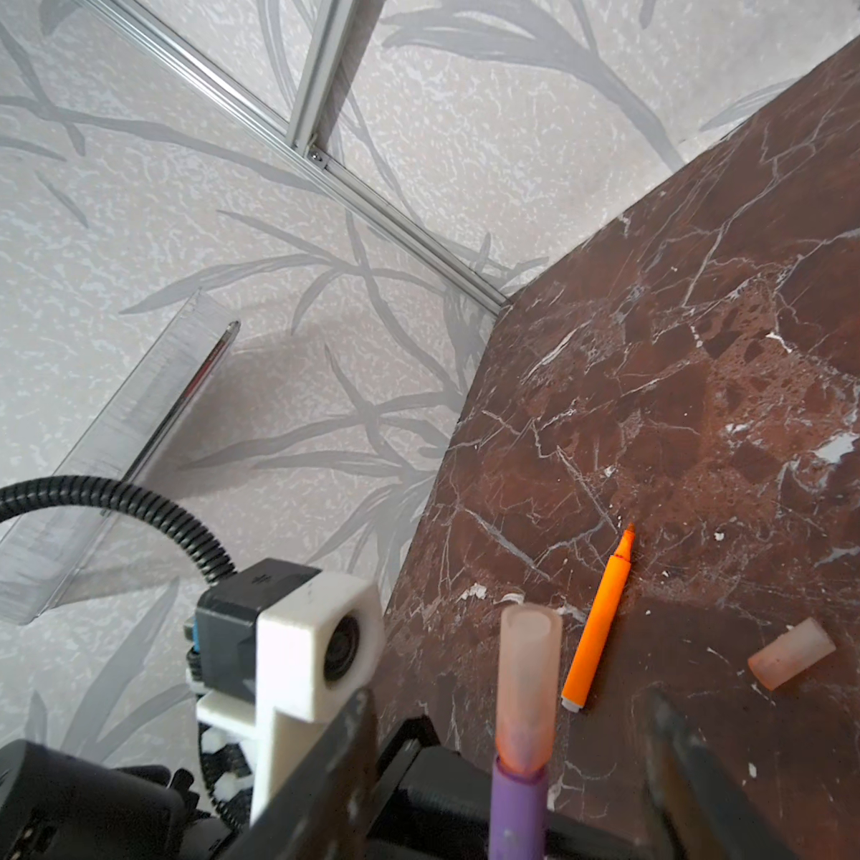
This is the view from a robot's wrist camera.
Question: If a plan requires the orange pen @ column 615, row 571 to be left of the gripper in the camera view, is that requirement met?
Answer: No.

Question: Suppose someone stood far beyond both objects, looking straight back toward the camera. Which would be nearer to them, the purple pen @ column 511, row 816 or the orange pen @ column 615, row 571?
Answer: The orange pen.

